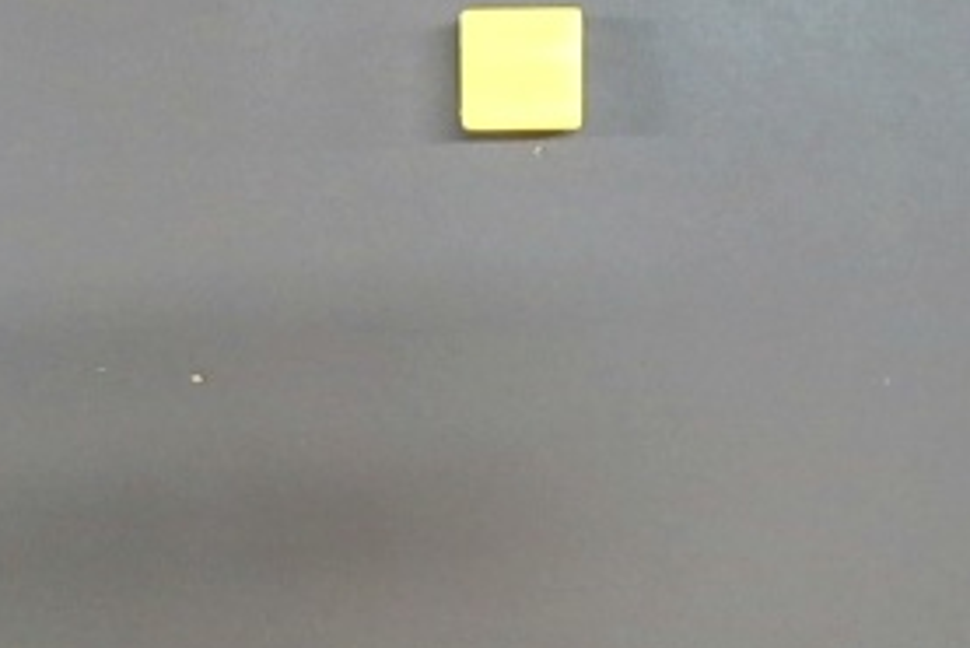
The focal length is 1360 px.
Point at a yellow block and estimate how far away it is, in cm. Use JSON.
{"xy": [520, 50], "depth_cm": 55.0}
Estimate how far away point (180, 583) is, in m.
0.64
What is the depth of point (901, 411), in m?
0.61
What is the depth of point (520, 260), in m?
0.61
